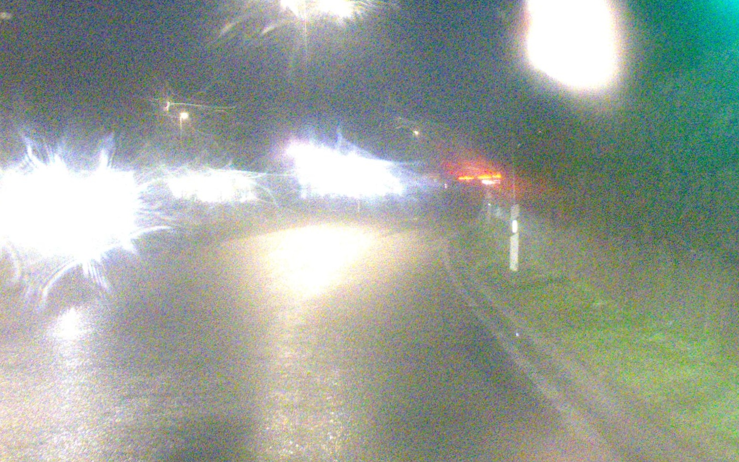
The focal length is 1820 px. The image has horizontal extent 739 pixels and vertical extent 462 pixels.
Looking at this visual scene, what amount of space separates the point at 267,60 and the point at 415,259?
9.38 m

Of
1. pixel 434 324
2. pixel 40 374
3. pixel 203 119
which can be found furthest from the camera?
pixel 203 119

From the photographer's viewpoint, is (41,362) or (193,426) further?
(41,362)

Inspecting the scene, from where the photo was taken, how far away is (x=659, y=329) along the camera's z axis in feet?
51.9

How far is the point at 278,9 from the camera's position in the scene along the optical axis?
6838 centimetres

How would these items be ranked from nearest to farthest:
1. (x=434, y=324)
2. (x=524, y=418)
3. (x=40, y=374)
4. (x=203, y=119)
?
(x=524, y=418) → (x=40, y=374) → (x=434, y=324) → (x=203, y=119)

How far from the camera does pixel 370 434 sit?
1078 cm

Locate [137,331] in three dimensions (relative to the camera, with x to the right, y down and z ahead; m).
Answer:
(-2.43, 1.04, 19.06)

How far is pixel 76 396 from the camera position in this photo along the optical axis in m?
13.0

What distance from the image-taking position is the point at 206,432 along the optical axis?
1122cm

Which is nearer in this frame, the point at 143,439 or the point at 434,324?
the point at 143,439

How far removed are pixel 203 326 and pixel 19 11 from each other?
14.6 meters

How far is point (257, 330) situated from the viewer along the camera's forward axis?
743 inches

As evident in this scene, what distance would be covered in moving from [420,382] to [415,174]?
5491 cm

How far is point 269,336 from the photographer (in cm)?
1866

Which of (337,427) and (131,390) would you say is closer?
(337,427)

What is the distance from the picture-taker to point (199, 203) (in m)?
68.7

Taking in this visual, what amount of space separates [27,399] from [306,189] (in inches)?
2214

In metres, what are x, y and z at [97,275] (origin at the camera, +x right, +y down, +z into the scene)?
(-4.34, 0.71, 29.06)

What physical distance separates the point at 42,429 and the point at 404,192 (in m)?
57.9

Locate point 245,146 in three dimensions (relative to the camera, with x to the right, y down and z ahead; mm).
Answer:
(-4716, -3178, 68988)

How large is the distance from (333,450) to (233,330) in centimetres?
856

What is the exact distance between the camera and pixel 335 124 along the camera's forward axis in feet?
226
